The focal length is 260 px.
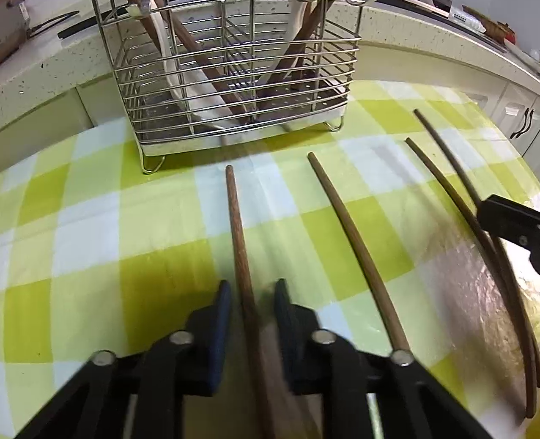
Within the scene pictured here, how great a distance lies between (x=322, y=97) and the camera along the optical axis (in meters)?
0.169

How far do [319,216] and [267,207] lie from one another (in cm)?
3.2

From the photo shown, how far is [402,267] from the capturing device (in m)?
0.142

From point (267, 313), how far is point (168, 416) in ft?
0.275

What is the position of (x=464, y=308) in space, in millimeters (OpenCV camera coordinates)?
(127, 56, 126)

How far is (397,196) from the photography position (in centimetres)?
17.2

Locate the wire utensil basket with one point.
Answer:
[228, 86]

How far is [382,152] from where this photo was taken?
0.649ft

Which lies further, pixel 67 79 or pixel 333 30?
pixel 333 30

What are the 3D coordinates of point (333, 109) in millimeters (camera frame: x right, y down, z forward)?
(48, -81, 177)

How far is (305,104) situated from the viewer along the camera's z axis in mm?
163

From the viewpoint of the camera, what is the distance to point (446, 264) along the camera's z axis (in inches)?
5.66

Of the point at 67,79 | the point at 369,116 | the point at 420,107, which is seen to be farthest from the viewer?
the point at 420,107

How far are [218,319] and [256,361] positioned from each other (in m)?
0.040

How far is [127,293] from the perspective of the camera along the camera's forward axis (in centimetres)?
12.7

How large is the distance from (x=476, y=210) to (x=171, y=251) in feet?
0.772

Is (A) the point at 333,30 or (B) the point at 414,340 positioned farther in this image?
(A) the point at 333,30

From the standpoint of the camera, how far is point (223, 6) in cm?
14.3
